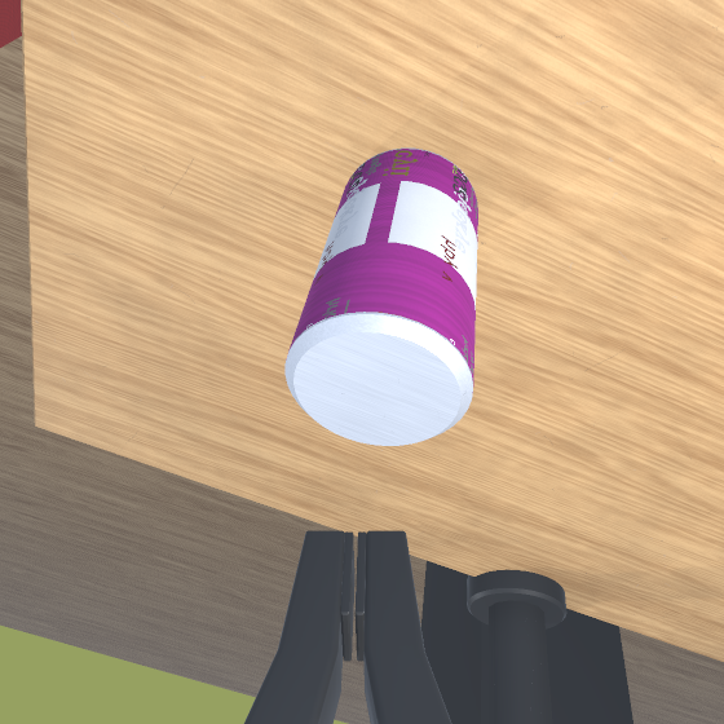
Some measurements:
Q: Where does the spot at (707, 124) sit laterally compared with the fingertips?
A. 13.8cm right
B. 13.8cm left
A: A. 13.8cm right
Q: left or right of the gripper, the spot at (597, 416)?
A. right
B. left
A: A. right
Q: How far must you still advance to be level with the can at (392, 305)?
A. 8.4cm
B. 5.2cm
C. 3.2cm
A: A. 8.4cm
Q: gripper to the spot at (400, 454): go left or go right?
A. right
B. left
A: A. right
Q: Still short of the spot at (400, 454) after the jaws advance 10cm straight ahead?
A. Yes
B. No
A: A. Yes
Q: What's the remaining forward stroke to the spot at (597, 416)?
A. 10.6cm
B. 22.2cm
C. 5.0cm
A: B. 22.2cm
